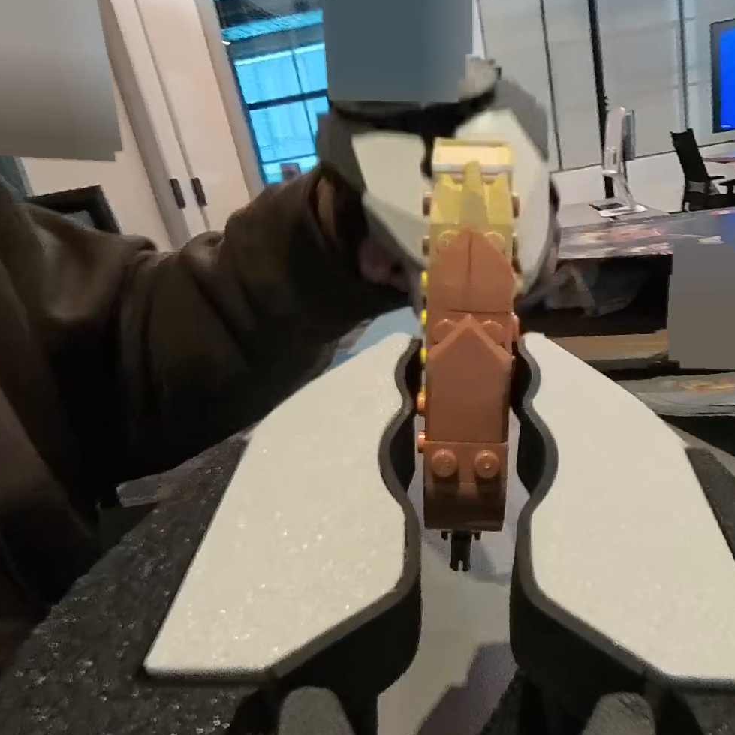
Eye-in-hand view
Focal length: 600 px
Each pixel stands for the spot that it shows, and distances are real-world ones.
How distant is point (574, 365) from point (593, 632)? 2.3 inches
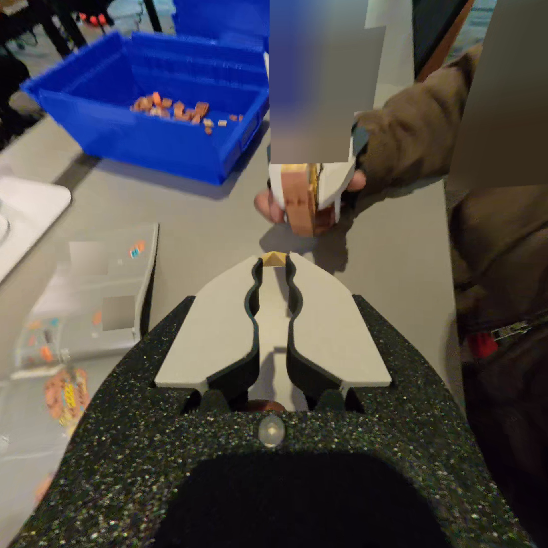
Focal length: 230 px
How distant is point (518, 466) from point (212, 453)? 12.1 inches
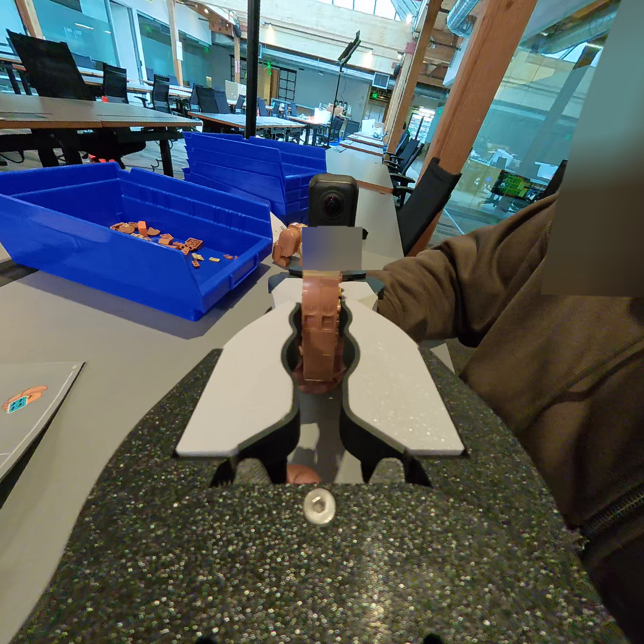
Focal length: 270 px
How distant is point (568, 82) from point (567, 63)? 9.5 inches
